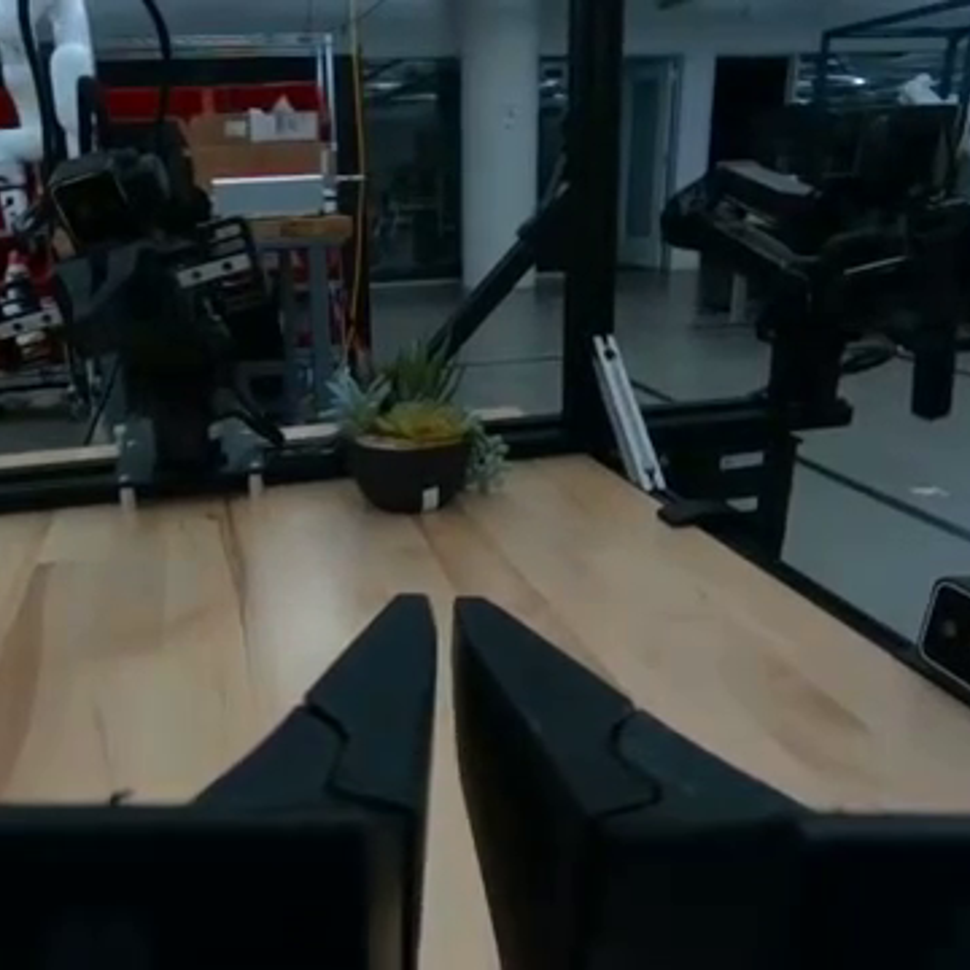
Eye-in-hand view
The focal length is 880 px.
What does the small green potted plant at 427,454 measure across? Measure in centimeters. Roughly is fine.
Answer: Somewhere near 10 centimeters.
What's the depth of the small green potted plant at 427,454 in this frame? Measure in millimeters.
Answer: It's 655 millimeters away.
